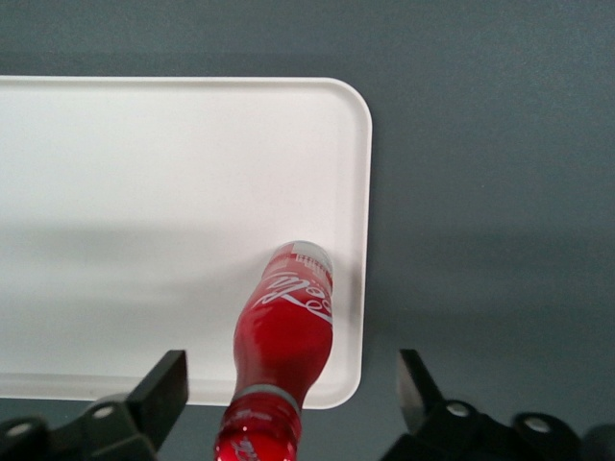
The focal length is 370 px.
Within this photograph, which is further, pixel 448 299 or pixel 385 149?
pixel 448 299

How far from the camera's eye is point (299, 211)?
0.289 metres

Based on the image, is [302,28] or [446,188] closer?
[302,28]

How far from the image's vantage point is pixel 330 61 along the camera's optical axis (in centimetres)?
26.8

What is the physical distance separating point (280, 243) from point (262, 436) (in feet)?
0.623

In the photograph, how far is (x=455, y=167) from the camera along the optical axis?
282 millimetres

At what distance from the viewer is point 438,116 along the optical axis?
0.274 m

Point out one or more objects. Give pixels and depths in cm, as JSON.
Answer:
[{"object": "coke bottle", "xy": [285, 327], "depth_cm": 16.6}, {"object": "tray", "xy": [145, 192], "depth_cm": 28.8}]

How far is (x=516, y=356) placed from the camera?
31.6cm

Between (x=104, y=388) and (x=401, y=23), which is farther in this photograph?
(x=104, y=388)

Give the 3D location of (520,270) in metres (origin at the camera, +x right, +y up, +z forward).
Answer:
(0.169, -0.032, 0.299)

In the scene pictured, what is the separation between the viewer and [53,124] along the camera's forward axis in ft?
0.912

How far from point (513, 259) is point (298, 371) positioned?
22.4 cm

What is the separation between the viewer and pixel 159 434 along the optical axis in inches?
4.58

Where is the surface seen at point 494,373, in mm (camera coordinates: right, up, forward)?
(158, -124, 319)

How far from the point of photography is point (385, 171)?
0.932ft

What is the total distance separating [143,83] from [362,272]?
8.61 inches

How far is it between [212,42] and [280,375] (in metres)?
0.235
